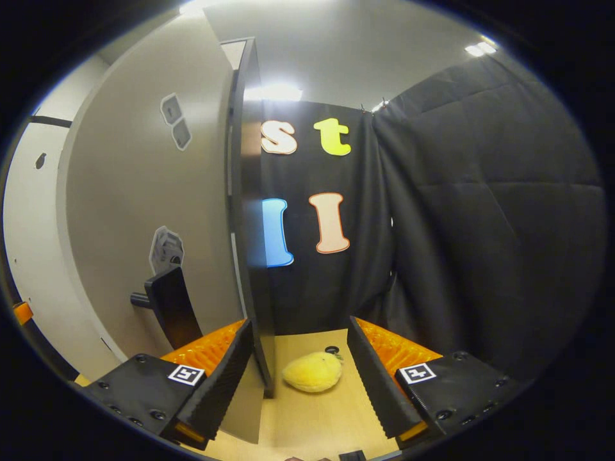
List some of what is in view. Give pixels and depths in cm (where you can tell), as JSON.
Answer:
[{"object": "table", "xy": [311, 422]}, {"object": "yellow plush toy", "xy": [312, 372], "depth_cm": 45.6}]

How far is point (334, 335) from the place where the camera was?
0.798m

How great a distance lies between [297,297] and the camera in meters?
0.875

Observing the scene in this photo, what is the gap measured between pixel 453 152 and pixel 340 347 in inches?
37.65

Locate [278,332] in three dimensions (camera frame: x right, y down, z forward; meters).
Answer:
(-0.127, 0.534, 0.833)

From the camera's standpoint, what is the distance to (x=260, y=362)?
0.333 m

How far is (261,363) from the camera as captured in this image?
0.333m

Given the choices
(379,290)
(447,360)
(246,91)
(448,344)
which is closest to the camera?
(447,360)

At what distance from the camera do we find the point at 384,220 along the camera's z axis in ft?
3.254

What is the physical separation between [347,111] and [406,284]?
3.809 feet

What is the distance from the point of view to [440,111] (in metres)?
0.550

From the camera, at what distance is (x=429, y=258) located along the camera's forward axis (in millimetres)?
737

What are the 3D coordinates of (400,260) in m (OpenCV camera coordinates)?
(0.460, 0.168, 0.935)

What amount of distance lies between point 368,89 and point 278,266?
1.458m

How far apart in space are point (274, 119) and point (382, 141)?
60.0 centimetres

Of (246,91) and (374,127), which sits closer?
(246,91)

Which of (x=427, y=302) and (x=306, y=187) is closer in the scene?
(x=427, y=302)

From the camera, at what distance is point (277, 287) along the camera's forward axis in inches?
32.93
